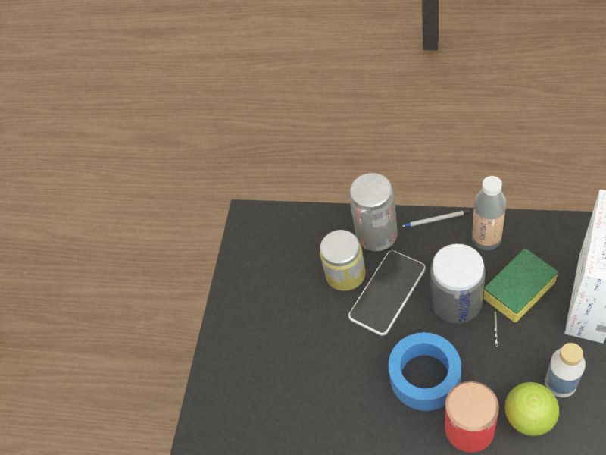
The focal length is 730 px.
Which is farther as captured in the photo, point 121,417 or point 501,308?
point 121,417

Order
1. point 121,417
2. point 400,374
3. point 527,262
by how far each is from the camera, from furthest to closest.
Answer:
point 121,417 → point 527,262 → point 400,374

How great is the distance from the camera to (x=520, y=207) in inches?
94.81

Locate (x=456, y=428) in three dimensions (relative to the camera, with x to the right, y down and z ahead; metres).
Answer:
(0.219, 0.286, 1.046)

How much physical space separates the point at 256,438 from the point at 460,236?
50.5 centimetres

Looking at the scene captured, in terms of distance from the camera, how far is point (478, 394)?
3.451 ft

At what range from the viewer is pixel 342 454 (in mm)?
1145

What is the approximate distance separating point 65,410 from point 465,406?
5.190 feet

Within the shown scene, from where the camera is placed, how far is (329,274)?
49.88 inches

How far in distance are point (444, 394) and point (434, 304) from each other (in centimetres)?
16.3

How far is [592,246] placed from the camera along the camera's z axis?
1.056 metres

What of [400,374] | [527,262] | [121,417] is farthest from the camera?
[121,417]

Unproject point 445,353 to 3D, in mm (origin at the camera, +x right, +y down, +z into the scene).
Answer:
(224, 199, 1158)

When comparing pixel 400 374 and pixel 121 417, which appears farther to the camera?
pixel 121 417

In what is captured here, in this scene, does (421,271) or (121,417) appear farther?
(121,417)

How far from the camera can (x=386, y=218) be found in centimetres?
125.2

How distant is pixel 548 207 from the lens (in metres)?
2.392

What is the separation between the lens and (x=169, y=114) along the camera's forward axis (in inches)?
113.63

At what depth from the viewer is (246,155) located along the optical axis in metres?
2.712

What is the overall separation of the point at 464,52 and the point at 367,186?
177.4 centimetres

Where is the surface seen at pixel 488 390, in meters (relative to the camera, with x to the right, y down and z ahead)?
(0.266, 0.233, 1.053)

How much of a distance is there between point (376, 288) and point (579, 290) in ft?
1.139

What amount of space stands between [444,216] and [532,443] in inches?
16.85
